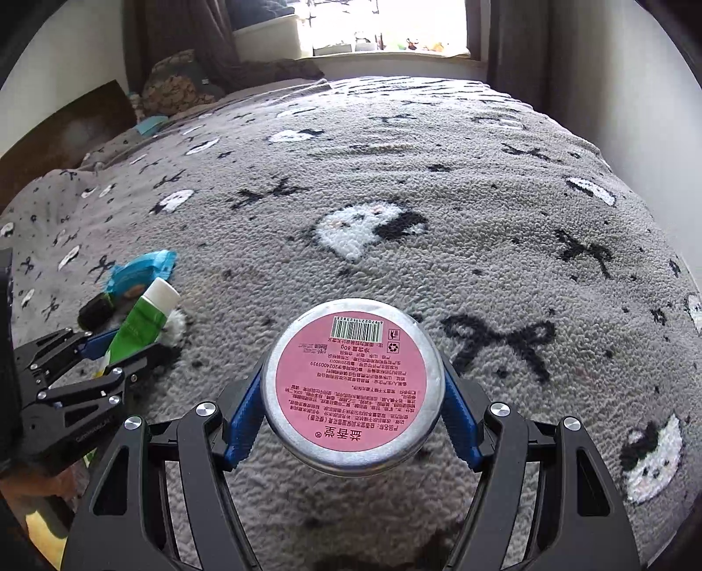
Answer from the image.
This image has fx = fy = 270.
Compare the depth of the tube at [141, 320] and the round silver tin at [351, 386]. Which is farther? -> The tube.
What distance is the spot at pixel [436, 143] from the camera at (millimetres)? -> Approx. 331 millimetres.
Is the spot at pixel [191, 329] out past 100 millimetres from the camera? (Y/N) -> Y.
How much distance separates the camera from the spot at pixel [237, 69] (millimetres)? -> Approx. 1026 millimetres.
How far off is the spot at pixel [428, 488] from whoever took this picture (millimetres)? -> Approx. 99 millimetres.
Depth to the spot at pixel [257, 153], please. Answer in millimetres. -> Approx. 374 millimetres.
